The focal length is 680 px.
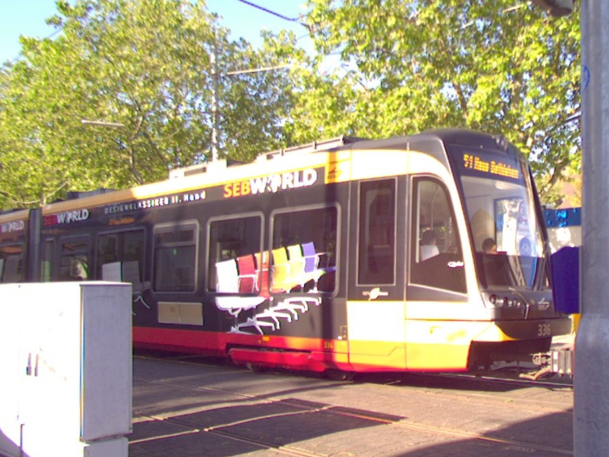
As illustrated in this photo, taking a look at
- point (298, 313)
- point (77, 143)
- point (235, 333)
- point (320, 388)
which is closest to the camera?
point (320, 388)

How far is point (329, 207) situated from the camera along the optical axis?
9.52 metres

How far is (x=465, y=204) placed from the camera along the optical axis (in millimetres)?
10440

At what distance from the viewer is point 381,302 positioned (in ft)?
28.3

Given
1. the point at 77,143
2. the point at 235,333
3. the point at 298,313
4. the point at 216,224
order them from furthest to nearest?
the point at 77,143 → the point at 216,224 → the point at 235,333 → the point at 298,313

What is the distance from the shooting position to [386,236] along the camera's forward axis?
8731 millimetres

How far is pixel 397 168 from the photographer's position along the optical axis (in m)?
8.70

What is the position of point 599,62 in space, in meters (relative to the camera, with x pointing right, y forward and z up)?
(0.83, 1.87, 0.46)

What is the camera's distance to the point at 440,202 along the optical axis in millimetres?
8290

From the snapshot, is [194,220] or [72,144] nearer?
[194,220]

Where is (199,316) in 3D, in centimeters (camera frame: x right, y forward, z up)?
(-172, 1183, -145)

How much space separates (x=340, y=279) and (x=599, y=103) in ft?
24.9

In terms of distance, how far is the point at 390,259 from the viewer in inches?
343

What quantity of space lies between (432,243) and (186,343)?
5508 mm

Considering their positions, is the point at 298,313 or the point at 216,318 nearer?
the point at 298,313

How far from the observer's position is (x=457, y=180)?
982 cm

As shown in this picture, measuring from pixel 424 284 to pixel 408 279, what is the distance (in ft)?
0.70

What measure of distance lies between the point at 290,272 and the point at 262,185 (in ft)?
4.93

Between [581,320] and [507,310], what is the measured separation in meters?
1.77

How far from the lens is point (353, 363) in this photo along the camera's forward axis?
29.6ft

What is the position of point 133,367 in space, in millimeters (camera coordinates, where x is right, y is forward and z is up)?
(-1223, 5208, -993)

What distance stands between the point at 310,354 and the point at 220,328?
219 cm
